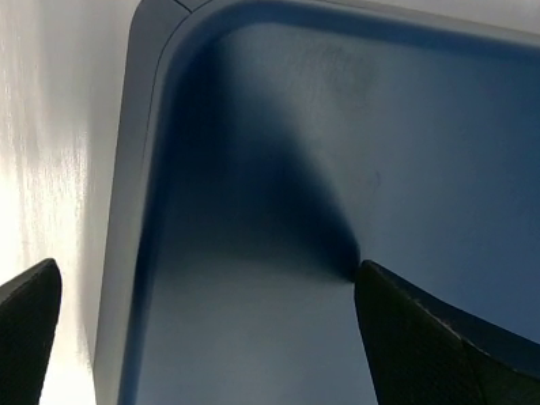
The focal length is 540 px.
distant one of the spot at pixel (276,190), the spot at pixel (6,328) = The spot at pixel (276,190).
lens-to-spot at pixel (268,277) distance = 0.141 m.
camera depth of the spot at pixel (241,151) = 0.122 m.
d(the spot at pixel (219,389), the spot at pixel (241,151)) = 0.075 m.
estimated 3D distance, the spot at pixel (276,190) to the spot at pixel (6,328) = 0.067 m.
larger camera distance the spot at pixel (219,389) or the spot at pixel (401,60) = The spot at pixel (219,389).
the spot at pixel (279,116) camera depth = 0.120 m.
